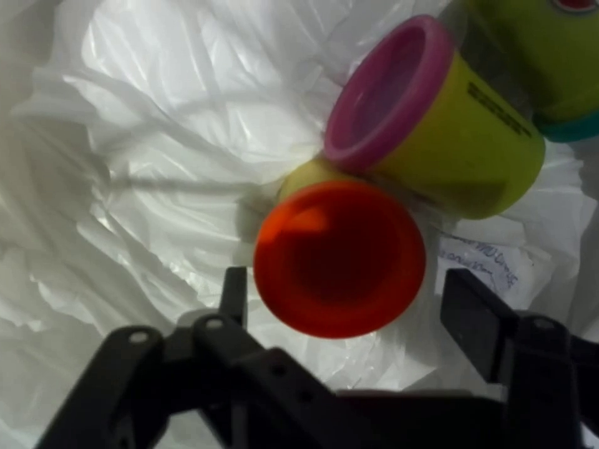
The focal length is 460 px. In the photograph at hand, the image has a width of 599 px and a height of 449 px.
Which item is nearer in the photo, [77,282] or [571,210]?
[77,282]

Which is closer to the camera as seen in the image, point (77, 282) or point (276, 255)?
point (276, 255)

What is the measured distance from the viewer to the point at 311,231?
13.5cm

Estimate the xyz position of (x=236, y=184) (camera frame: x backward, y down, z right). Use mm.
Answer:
(-178, -16, -25)

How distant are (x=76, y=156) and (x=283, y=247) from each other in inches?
3.57

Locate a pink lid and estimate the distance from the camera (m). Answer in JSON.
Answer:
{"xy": [430, 93], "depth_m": 0.123}

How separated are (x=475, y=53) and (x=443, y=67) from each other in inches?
1.74

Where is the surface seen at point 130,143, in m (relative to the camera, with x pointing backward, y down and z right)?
(-0.170, -0.031, -0.065)

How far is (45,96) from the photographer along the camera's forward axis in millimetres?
157

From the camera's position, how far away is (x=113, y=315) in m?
0.17

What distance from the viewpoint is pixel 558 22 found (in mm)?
131

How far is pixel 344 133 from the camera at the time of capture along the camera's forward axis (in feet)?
0.50

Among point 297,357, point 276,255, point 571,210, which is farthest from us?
point 297,357

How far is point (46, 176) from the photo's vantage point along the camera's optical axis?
0.516 ft

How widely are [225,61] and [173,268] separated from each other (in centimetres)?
8.6

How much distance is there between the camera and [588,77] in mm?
134

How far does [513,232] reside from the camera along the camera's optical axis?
192 millimetres

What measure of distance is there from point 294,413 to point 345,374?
5.56 inches
